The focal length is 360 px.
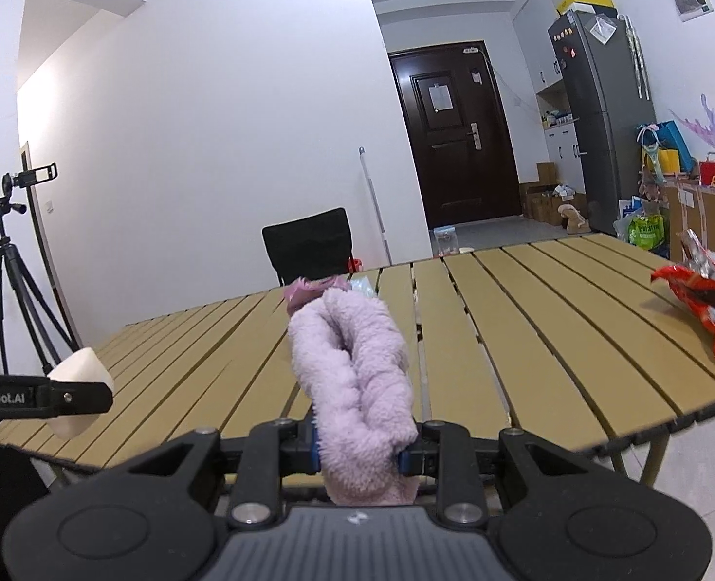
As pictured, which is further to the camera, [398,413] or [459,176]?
[459,176]

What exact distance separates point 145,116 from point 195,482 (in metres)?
2.457

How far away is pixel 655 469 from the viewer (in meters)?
0.222

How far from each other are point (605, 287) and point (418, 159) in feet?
12.454

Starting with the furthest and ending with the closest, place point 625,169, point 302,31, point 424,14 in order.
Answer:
point 424,14, point 625,169, point 302,31

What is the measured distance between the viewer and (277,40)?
1608 mm

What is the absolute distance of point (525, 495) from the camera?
5.7 cm

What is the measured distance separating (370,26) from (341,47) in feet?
0.651

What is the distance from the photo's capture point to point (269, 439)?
0.084m

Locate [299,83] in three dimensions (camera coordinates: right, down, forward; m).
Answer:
(-0.307, -1.103, 1.680)

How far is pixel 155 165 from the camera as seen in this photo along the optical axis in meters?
1.889

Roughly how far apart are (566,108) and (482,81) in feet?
3.300

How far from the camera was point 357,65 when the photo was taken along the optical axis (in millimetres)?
1619

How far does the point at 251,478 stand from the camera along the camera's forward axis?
0.214 feet

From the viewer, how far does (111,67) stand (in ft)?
5.597

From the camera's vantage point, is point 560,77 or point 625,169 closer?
point 625,169

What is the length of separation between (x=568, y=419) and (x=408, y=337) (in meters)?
0.203

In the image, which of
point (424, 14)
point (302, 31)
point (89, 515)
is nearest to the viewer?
point (89, 515)

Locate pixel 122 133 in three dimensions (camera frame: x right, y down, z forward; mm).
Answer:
(-1530, -1068, 1844)

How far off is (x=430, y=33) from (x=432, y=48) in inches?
8.45

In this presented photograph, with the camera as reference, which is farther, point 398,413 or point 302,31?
point 302,31

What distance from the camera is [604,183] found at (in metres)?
2.164

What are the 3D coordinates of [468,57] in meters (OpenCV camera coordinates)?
(1.246, -2.703, 3.384)
